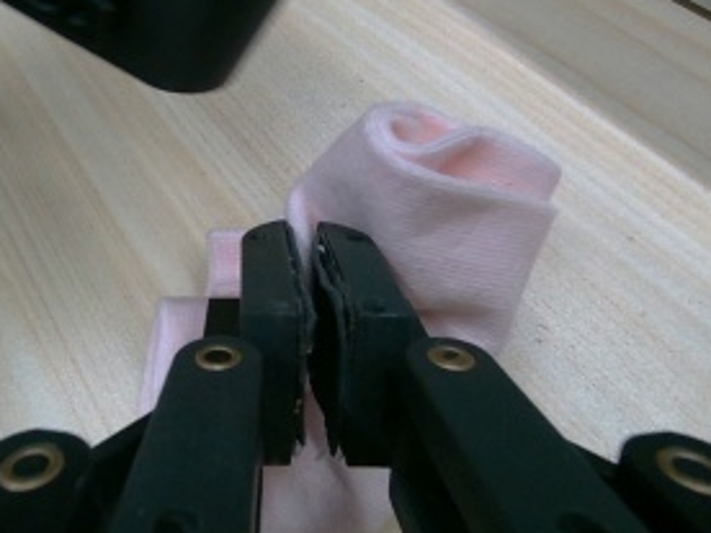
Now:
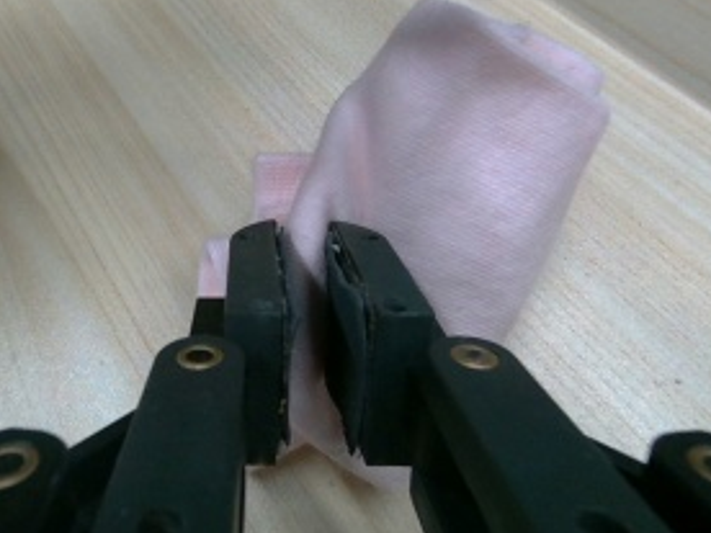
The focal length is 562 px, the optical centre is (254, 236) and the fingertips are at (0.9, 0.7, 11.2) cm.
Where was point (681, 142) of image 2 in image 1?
[636, 196]
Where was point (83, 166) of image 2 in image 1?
[46, 237]
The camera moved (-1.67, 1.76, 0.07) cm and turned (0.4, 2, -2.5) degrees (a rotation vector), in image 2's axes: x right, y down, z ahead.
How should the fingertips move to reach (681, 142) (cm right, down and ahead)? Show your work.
Match in image 1: (636, 196)
Lens distortion: small
With the camera's turn undone = (636, 196) rotated by (-0.4, -2, 2.5) degrees = (609, 217)
Disparity in y = 217 - 142 = 75 px
Pixels from centre = 217 - 236 = -19 px
Depth = (focal length · move down - pixels from centre · move ahead) / disparity = (562 · 1.76 - (-19) · 0.07) / 75 = (989.12 - (-1.33)) / 75 = 990.45 / 75 = 13.2 cm
Right of the camera ≈ 10.2 cm
Down from the camera ≈ -2.2 cm
Offset = (right, down, depth) - fingertips = (10.2, -2.2, 13.2) - (0.9, 0.7, 11.2) = (9.3, -2.9, 2.0) cm
Between the fingers? no
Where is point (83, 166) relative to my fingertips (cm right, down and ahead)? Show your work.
Match in image 1: (46, 237)
Lens distortion: small
With the camera's turn undone = (46, 237) rotated by (-0.4, -2, 2.5) degrees = (23, 231)
Disparity in y = 231 - 166 = 65 px
Pixels from centre = 231 - 236 = -5 px
Depth = (focal length · move down - pixels from centre · move ahead) / disparity = (562 · 1.76 - (-5) · 0.07) / 65 = (989.12 - (-0.35)) / 65 = 989.47 / 65 = 15.2 cm
Right of the camera = (x - centre x) · depth / focal length = (83 - 254) · 15.2 / 562 = -4.6 cm
Down from the camera = (y - centre y) · depth / focal length = (166 - 236) · 15.2 / 562 = -1.9 cm
Offset = (right, down, depth) - fingertips = (-4.6, -1.9, 15.2) - (0.9, 0.7, 11.2) = (-5.5, -2.6, 4.0) cm
Between the fingers? no
